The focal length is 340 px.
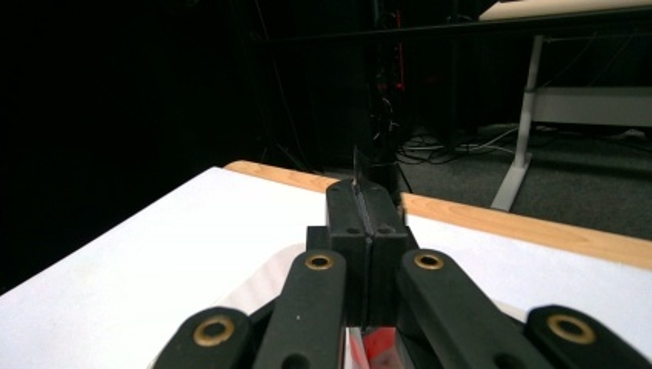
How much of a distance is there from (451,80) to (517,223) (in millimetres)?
1309

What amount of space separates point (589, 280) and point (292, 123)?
1.299m

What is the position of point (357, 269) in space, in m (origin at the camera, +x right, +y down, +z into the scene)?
(0.008, 0.020, 0.080)

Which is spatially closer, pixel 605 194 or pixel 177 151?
pixel 177 151

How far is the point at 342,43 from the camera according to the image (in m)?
1.089

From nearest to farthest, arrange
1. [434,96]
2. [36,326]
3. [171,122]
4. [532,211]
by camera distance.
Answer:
1. [36,326]
2. [171,122]
3. [532,211]
4. [434,96]

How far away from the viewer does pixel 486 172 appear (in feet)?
5.176

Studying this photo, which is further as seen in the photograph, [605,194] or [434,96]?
[434,96]

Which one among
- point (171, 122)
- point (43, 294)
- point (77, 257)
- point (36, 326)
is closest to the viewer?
point (36, 326)

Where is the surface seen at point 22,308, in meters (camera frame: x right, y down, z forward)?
(-0.323, 0.132, 0.355)

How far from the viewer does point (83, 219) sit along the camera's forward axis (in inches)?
32.51

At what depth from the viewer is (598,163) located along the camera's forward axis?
1.491 meters

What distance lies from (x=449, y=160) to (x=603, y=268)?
1514 mm

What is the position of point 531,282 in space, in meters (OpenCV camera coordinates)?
(0.176, 0.084, 0.283)

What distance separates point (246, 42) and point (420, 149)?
44.51 inches

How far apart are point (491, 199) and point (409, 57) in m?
0.900

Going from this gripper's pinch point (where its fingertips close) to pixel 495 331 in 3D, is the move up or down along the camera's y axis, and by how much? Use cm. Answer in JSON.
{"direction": "down", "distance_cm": 1.6}

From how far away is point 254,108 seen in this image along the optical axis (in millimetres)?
1227

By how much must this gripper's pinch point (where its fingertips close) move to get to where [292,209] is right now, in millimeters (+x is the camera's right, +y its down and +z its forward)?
(-50, 26, 316)

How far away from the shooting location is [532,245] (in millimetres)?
317

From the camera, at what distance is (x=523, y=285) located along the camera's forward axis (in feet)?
0.924

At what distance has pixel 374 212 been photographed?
0.290ft

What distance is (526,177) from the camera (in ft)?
4.884

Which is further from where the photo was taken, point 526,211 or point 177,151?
point 526,211

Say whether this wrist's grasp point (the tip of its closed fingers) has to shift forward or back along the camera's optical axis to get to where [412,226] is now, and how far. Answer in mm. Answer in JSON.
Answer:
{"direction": "forward", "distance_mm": 254}

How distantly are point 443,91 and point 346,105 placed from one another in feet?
1.567

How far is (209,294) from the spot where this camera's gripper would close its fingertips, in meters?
0.271
